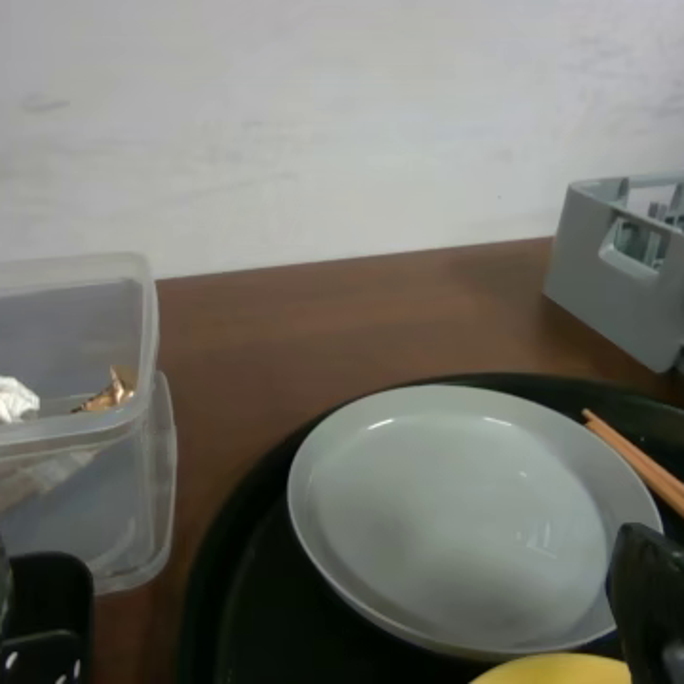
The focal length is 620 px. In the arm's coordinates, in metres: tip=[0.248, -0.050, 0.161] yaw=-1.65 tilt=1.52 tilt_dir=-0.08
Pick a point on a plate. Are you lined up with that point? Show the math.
Plate: pixel (456, 513)
Spot straight below the gripper: below the picture
Offset right in the picture ~ 0.075 m
Offset up in the picture ~ 0.180 m
Picture right, in the arm's axes = (cos(yaw), sin(yaw)) = (cos(-1.65), sin(-1.65)) = (-0.079, -0.997)
Picture up, in the arm's axes = (-sin(yaw), cos(yaw)) = (0.997, -0.079)
Move = offset right * picture right + offset up * picture up = 0.075 * (-0.079, -0.997) + 0.180 * (0.997, -0.079) = (0.174, -0.089) m
Goal = tip + move = (0.248, -0.050) + (0.174, -0.089) = (0.422, -0.139) m
Length of the move = sqrt(0.174**2 + (-0.089)**2) = 0.195 m
Lined up (within 0.02 m)? 0.195 >= 0.02, so no
